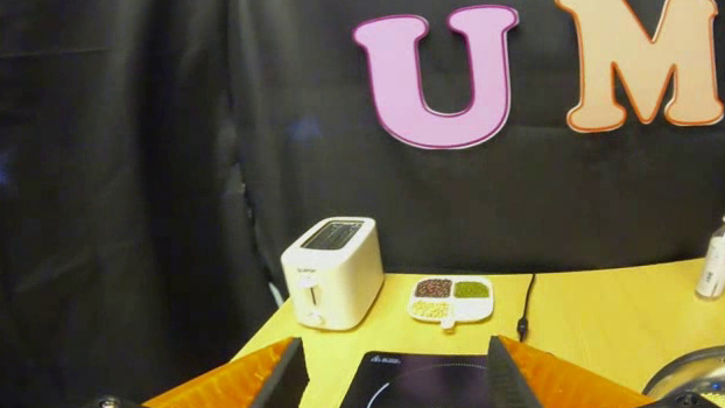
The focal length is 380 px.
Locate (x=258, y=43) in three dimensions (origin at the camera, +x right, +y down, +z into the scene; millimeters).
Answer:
(-248, -409, 759)

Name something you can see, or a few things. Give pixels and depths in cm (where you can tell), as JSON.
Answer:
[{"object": "white toaster", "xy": [332, 272], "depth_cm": 58.3}, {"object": "small divided dish", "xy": [451, 300], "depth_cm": 64.8}, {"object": "black cable", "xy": [523, 329]}, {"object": "bottle", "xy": [718, 255]}]

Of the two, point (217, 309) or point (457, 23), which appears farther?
point (217, 309)

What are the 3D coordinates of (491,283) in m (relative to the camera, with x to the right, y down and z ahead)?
(0.247, 0.180, 0.681)

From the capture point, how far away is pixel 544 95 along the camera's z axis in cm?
59.1

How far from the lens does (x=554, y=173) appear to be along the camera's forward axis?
25.19 inches

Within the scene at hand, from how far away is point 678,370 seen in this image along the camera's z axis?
324 millimetres

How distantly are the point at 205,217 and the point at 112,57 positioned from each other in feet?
1.414

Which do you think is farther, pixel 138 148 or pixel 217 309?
pixel 217 309

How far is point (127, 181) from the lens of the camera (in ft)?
1.803

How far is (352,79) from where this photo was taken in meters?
0.715

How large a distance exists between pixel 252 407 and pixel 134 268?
23.20 inches

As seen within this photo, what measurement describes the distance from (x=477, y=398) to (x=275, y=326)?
1.321 ft

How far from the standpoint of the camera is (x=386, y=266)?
32.79 inches

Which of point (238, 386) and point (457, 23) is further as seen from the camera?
point (457, 23)

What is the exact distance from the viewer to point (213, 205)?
807mm

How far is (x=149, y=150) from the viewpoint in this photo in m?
0.605

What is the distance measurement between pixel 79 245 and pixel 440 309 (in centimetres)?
62.1
